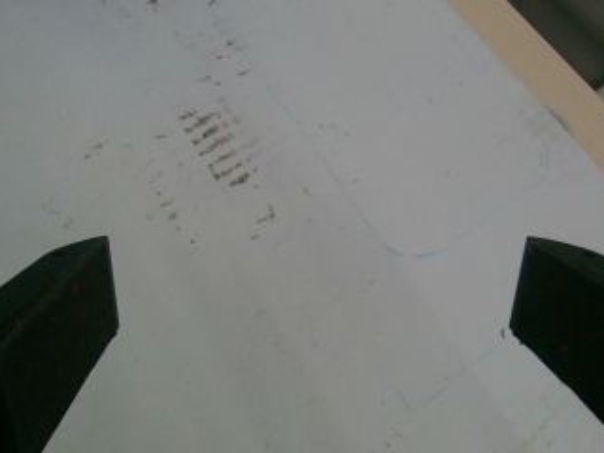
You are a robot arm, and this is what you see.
[request] Report the depth value at the surface at (89, 46). Use cm. Round it. Tell me briefly.
[reply] The surface at (89, 46) appears at a camera distance of 31 cm.
[request] Depth of the surface at (155, 44) from the viewer? Use cm. Round it. Tell me briefly.
[reply] The distance between the lens and the surface at (155, 44) is 32 cm.
[request] distance camera the surface at (284, 314)
Use cm. Round it. Tell me briefly.
[reply] In this image, the depth of the surface at (284, 314) is roughly 27 cm.
[request] I want to know how far the surface at (78, 295) is from the camera. Use cm. Round it. Tell me briefly.
[reply] Relative to the camera, the surface at (78, 295) sits at a depth of 7 cm.
[request] Give me the range from the camera to the surface at (231, 374). Use cm. Round it. Tell me briefly.
[reply] Looking through the camera, the surface at (231, 374) is about 25 cm away.
[request] Is the camera more than 15 cm away from the surface at (74, 167)? (Y/N)
[reply] Y
[request] Could you work out the distance between the surface at (284, 314) and the surface at (231, 374)? Use cm. Round it. Tell me briefly.
[reply] The surface at (231, 374) lies at a distance from the surface at (284, 314) of about 5 cm.
